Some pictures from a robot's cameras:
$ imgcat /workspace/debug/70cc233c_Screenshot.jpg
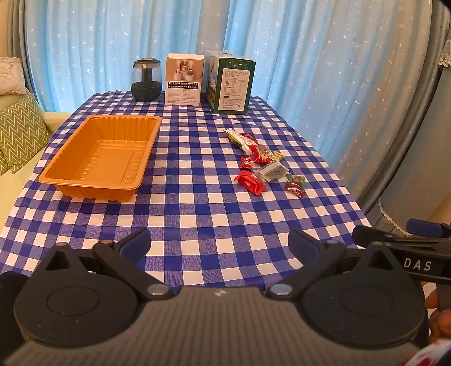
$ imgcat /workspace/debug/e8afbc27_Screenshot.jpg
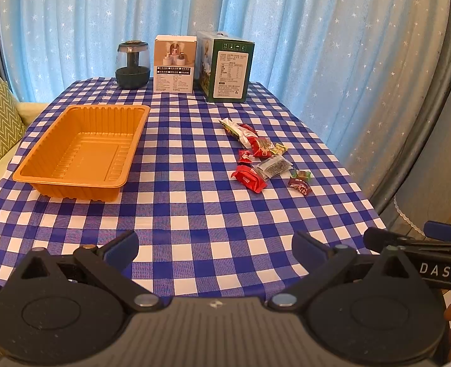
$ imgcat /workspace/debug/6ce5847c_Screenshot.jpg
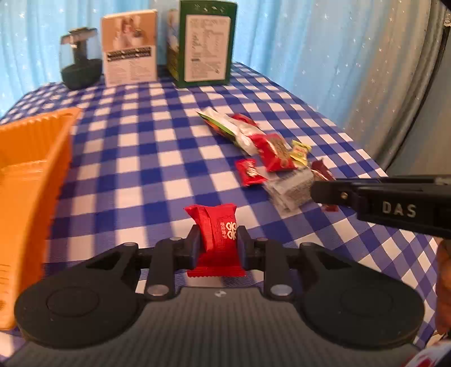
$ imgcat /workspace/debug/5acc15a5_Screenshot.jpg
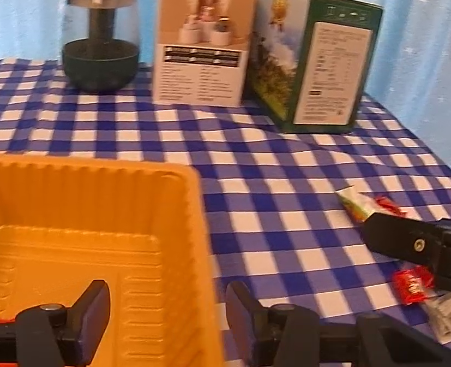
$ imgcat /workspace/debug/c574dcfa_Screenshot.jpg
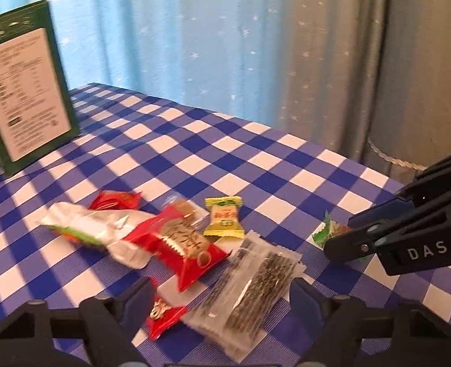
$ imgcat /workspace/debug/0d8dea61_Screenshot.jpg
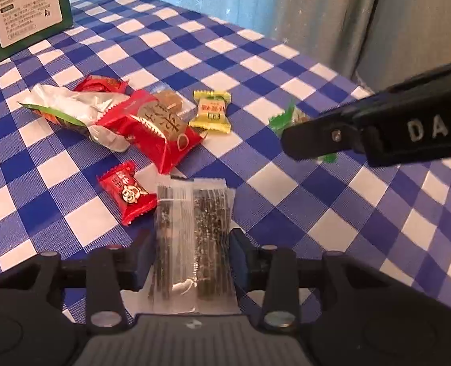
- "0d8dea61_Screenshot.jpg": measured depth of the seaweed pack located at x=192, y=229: 15.0 cm
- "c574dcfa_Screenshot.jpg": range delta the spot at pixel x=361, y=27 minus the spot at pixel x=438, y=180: 74.6 cm
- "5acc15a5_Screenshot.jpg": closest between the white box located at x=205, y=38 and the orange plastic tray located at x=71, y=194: the orange plastic tray
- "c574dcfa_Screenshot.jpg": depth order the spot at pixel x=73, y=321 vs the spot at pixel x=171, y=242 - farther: the spot at pixel x=171, y=242
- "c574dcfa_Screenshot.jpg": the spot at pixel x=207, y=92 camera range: 83.4 cm
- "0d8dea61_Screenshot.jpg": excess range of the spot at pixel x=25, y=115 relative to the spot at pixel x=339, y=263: 13.0 cm
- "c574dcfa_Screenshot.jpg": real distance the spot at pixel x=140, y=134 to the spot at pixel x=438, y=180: 33.4 cm
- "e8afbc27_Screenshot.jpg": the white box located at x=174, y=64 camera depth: 66.6 cm
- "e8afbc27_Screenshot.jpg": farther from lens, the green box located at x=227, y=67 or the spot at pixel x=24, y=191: the green box located at x=227, y=67
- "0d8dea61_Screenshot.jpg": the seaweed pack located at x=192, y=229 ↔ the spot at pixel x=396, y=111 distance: 11.0 cm
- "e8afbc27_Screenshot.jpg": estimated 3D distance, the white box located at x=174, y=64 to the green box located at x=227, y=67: 17.2 cm
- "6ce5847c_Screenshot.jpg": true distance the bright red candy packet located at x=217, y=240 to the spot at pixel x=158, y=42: 59.4 cm
